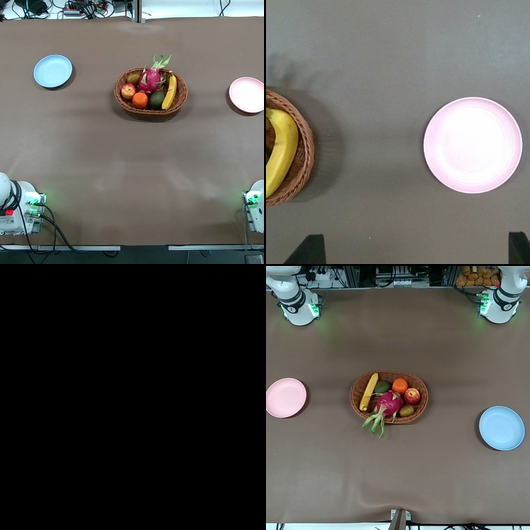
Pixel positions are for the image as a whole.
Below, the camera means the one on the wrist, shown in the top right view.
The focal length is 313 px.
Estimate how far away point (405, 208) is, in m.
0.673
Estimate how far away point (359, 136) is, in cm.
65.8
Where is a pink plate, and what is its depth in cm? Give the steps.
Position in the image: (473, 144)
Opposite edges: (423, 145), (522, 145)
Size in the image = 522 - 423 = 99 px
Actual size ~ 19.7 cm
Distance = focal length * actual size / size in the image = 313 * 19.7 / 99 = 62.3 cm
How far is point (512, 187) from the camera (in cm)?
65.1
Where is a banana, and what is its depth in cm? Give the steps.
Position in the image: (277, 152)
Opposite edges: (276, 189), (278, 109)
Size in the image = sqrt((278 - 276)**2 + (189 - 109)**2) = 80 px
Actual size ~ 16.3 cm
Distance = focal length * actual size / size in the image = 313 * 16.3 / 80 = 63.8 cm
